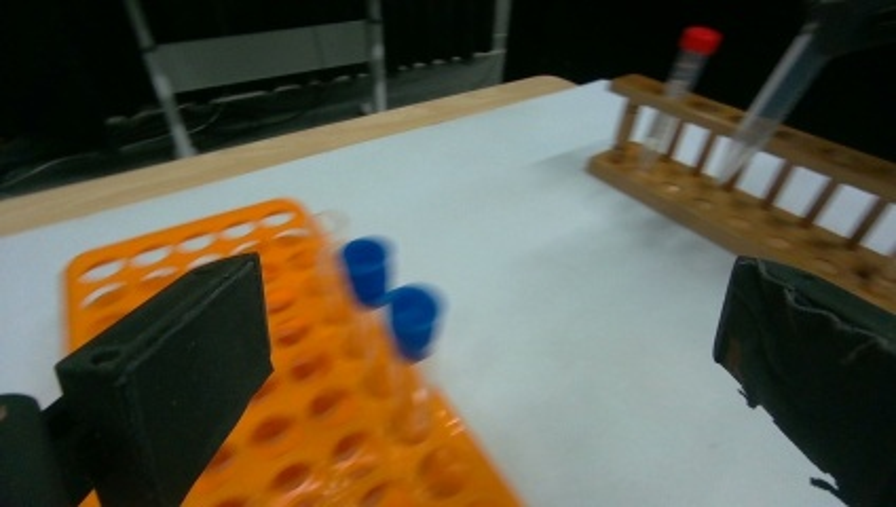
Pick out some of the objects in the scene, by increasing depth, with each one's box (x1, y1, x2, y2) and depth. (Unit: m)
- blue-capped test tube: [389, 285, 442, 444]; 0.128 m
- blue-capped test tube: [340, 237, 393, 395]; 0.140 m
- blue-capped test tube: [638, 25, 723, 169]; 0.318 m
- wooden test tube rack: [590, 76, 896, 313]; 0.349 m

